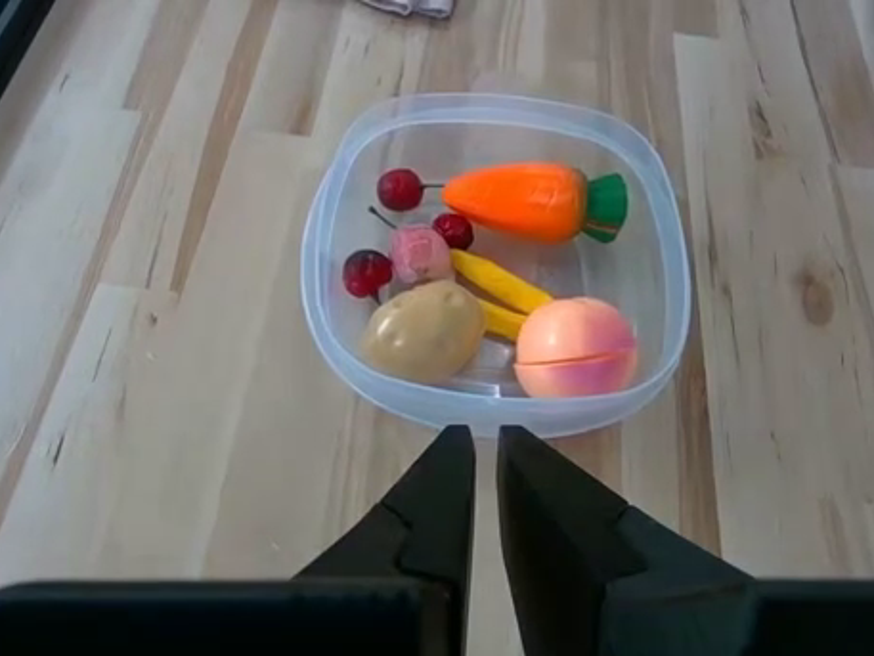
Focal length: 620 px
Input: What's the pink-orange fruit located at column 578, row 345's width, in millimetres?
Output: 53 millimetres
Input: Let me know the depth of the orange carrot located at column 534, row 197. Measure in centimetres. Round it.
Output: 30 centimetres
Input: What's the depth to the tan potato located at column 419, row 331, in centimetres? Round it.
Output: 27 centimetres
